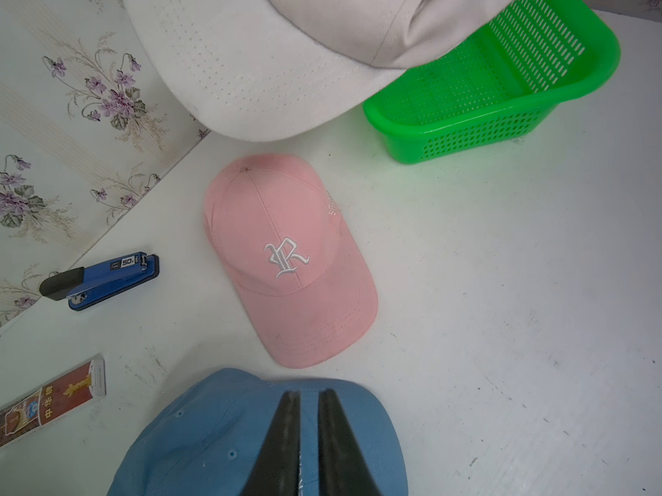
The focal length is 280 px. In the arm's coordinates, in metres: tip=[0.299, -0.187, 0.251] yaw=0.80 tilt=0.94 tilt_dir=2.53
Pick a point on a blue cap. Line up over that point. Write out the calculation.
Blue cap: pixel (217, 433)
Spot straight below the gripper: (358, 394)
Offset right in the picture ≈ -0.115 m
Offset up in the picture ≈ -0.027 m
Picture right, in the arm's axes = (cos(yaw), sin(yaw)) = (cos(0.80), sin(0.80)) = (0.697, 0.717)
Picture up, in the arm's axes = (-sin(yaw), cos(yaw)) = (-0.717, 0.697)
Move = offset right × picture right + offset up × picture up = -0.115 × (0.697, 0.717) + (-0.027) × (-0.717, 0.697) = (-0.061, -0.101) m
Target = tip + move = (0.299, -0.187) + (-0.061, -0.101) = (0.238, -0.288) m
Distance to move = √((-0.061)² + (-0.101)²) = 0.118 m
Already lined up (within 0.02 m)? 0.118 ≥ 0.02, so no
